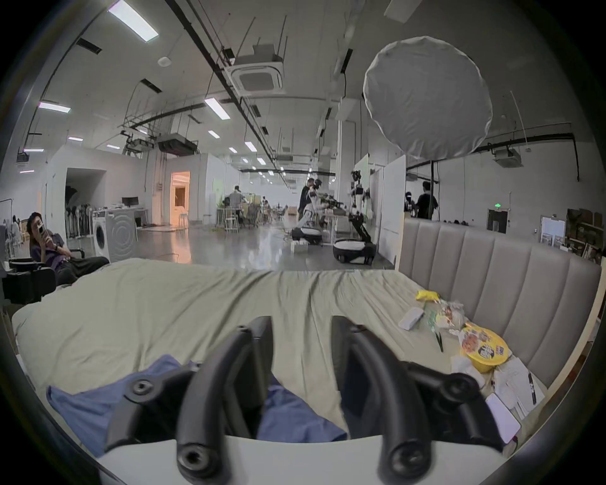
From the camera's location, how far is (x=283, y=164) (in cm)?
737.9

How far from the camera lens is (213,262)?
2771mm

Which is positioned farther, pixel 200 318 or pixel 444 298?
pixel 444 298

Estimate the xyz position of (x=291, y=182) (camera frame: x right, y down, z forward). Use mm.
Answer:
(-465, -2473, 7070)

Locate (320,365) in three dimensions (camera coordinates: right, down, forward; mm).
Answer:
(43, 301, 374)

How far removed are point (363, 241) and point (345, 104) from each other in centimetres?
331.9

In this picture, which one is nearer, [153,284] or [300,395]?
[300,395]

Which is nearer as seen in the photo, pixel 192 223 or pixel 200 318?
pixel 200 318

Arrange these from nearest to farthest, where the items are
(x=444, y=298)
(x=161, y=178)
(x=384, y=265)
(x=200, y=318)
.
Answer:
(x=200, y=318), (x=444, y=298), (x=384, y=265), (x=161, y=178)

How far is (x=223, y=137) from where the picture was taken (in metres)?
6.280

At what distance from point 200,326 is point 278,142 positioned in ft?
27.409

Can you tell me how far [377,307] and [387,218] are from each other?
275.9cm

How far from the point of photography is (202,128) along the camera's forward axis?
18.520 feet

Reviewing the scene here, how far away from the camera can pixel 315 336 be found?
485mm

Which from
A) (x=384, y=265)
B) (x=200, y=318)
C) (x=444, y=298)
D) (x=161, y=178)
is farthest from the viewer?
(x=161, y=178)

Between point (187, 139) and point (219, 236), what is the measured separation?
182.22 inches

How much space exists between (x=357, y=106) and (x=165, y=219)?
8.668 m

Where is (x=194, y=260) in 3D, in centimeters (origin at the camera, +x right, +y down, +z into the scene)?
(-189.5, 31.1, 274.7)

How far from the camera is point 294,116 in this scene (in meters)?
5.809

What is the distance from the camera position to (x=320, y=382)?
321 millimetres

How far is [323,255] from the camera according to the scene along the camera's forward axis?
134.12 inches

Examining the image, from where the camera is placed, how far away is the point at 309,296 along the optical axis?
0.736 meters

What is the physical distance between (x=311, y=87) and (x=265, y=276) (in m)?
6.000
